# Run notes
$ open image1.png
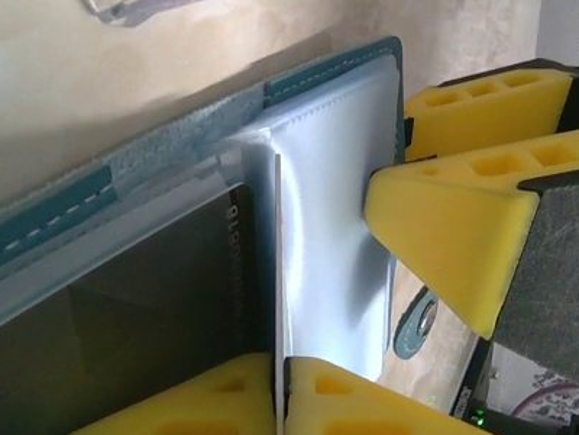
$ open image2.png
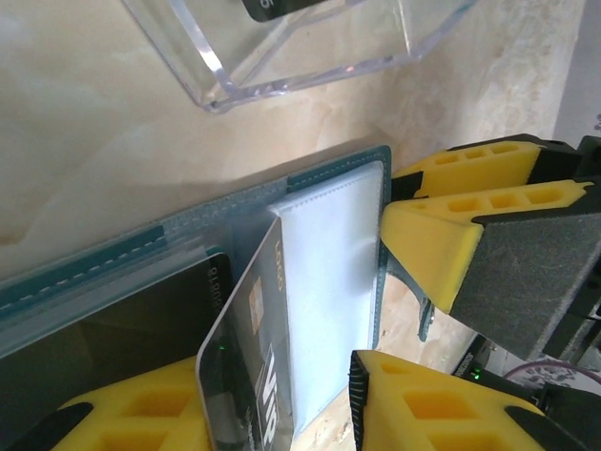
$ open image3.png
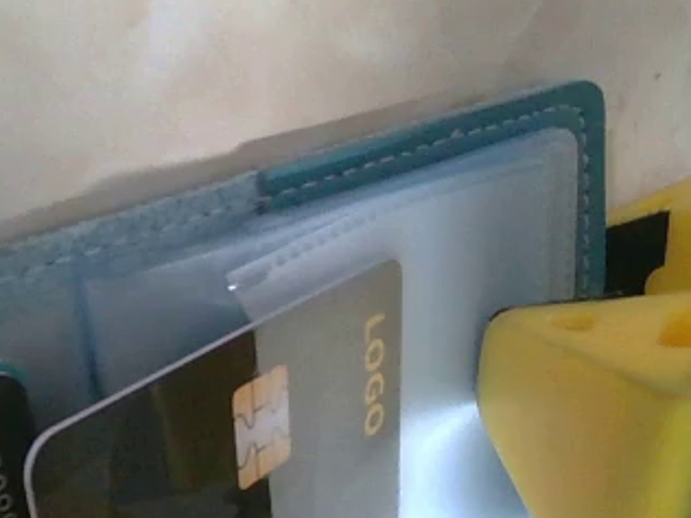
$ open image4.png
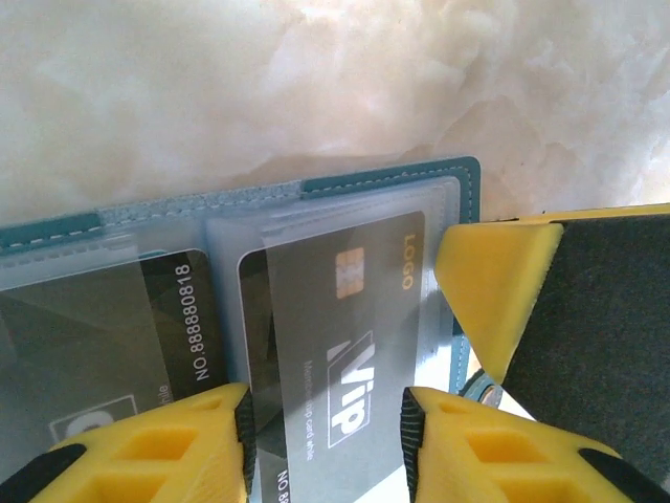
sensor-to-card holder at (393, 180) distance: 0.111 m.
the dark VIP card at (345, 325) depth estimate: 0.103 m.
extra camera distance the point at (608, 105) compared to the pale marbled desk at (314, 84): 0.056 m.
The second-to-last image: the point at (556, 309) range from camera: 0.106 m.
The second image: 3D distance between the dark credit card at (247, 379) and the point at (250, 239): 0.038 m.
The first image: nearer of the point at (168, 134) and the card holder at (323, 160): The point at (168, 134).
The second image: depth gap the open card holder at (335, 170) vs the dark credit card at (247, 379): 0.048 m.
